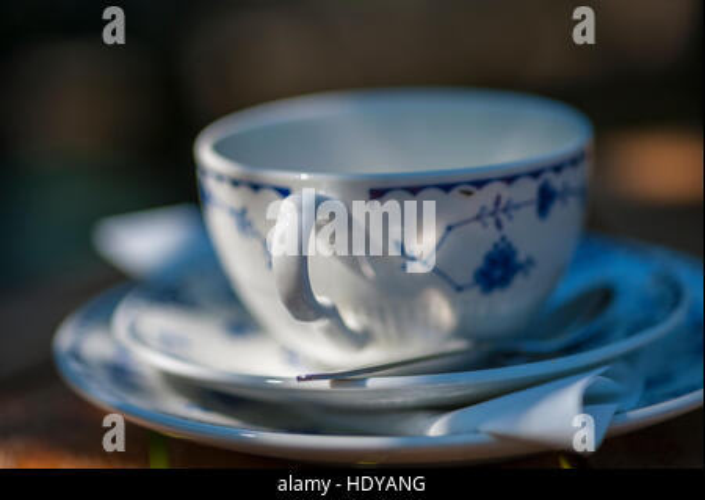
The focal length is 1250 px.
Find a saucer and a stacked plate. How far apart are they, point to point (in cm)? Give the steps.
Saucer: pixel (268, 373), depth ≈ 32.2 cm
Stacked plate: pixel (394, 405), depth ≈ 28.2 cm
Offset in the image plane ≈ 3.1 cm
Depth offset = 32.2 − 28.2 = 4.0 cm
Straight-line distance = √(offset in the image plane² + depth offset²) = √(3.1² + 4.0²) = 5.1 cm
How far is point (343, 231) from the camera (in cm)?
28.6
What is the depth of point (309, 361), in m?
0.32
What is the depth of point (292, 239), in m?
0.27
